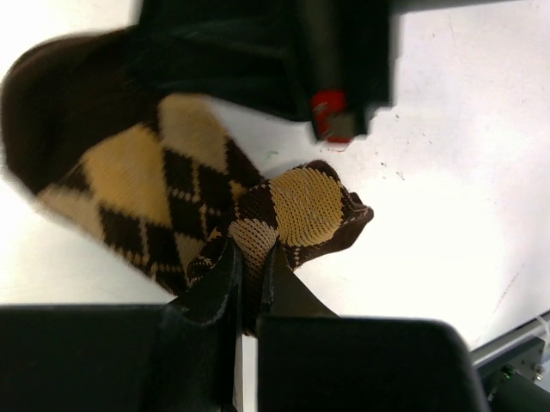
depth check: the spot at (x=79, y=264) vs the spot at (x=467, y=107), which is farther
Format: JSON
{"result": "spot at (x=467, y=107)"}

Tell me how far into the scene the spot at (x=516, y=142) sits, measured from the camera. Answer in centimetres. No need to be exact. Format: JSON
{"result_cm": 29}

what is distance between the spot at (x=79, y=264) and the spot at (x=144, y=64)
Answer in centimetres. No need to be exact. Format: JSON
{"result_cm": 9}

ok so the spot at (x=144, y=64) and the spot at (x=414, y=167), which one is further away from the camera in this shot
Format: JSON
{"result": "spot at (x=414, y=167)"}

